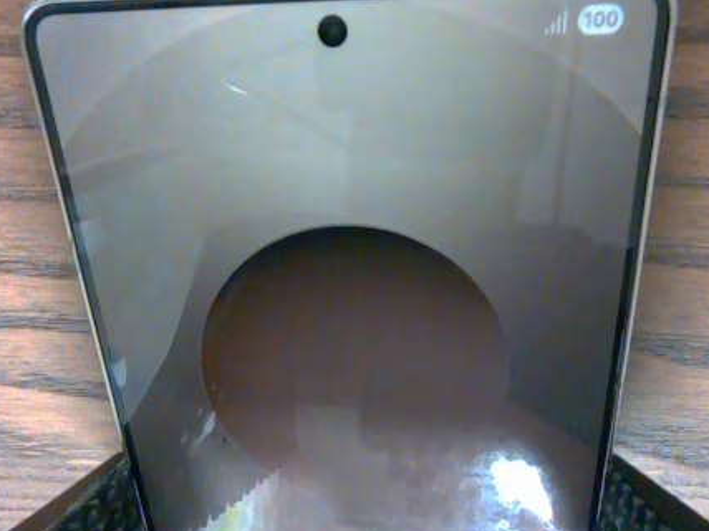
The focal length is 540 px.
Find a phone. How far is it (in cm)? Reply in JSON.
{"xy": [355, 169], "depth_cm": 7.3}
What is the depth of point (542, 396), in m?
0.084
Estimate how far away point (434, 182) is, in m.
0.073
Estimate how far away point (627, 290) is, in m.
0.077
